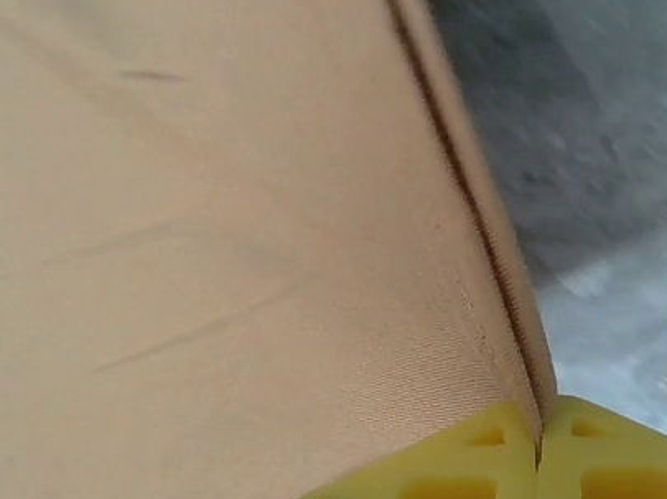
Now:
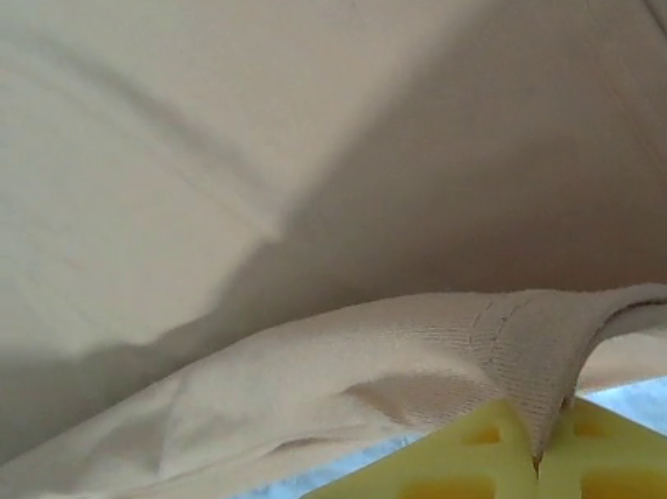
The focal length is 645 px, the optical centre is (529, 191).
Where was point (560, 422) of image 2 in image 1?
on the gripper
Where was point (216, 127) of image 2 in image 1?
out of view
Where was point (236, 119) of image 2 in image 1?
out of view
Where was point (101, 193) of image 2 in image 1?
out of view
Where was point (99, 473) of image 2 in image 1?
out of view
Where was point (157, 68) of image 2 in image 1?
out of view
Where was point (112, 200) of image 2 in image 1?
out of view
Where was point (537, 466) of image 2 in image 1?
on the gripper
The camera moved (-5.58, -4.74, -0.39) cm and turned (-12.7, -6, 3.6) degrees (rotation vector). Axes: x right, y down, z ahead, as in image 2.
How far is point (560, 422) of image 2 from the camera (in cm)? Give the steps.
Match in image 1: it moves with the camera, so can't triangulate
Depth: about 8.3 cm
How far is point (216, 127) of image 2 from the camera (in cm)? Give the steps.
Match in image 1: out of view, so can't triangulate
Depth: about 19.1 cm
